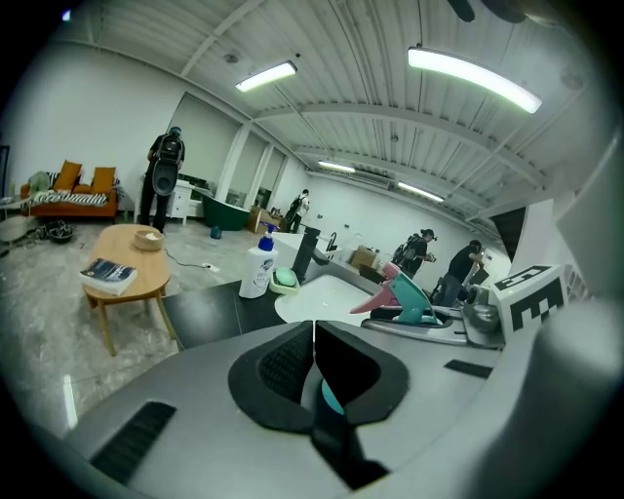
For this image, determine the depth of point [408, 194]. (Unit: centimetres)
Around 377.8 cm.
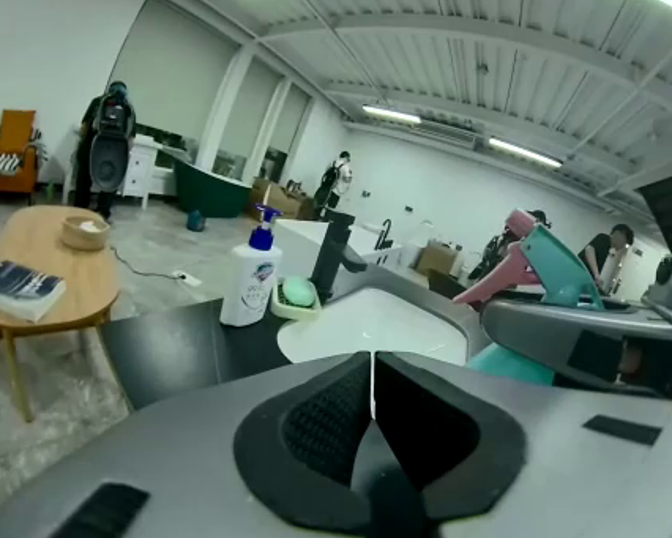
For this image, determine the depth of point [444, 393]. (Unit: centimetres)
Around 6.8 cm.
